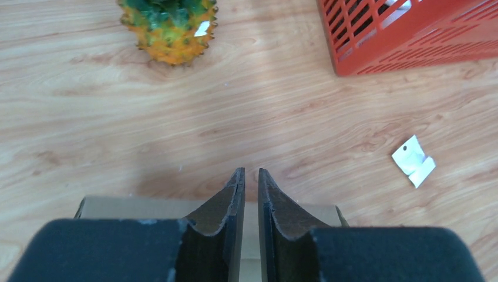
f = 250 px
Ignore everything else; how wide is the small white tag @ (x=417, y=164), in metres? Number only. 0.062
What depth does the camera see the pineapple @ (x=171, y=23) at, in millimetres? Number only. 242
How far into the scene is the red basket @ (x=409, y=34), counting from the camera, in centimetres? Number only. 24.0
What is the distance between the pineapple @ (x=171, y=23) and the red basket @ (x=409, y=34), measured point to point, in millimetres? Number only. 227
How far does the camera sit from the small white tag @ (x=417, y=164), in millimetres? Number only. 382
